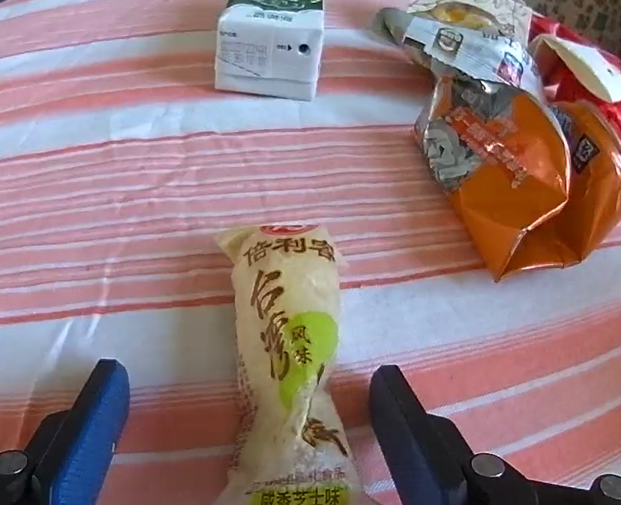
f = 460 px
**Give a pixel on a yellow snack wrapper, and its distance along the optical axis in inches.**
(289, 381), 4in

